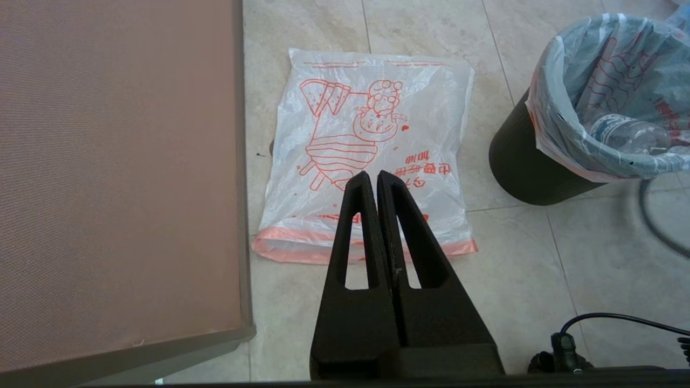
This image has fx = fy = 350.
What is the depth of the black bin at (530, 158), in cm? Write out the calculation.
Actual size ≈ 18.7 cm
Edge pixels: (502, 124), (564, 200)
Size in pixels = √((564 − 502)² + (200 − 124)²) = 98 px
Depth = focal length × actual size / size in pixels = 350 × 18.7 / 98 = 66.8 cm
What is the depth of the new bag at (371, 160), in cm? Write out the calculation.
Actual size ≈ 35.8 cm
Edge pixels: (273, 154), (457, 166)
Size in pixels = √((457 − 273)² + (166 − 154)²) = 184 px
Depth = focal length × actual size / size in pixels = 350 × 35.8 / 184 = 68.1 cm
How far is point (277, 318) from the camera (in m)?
0.637
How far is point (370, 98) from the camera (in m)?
0.749
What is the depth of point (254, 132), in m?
0.741
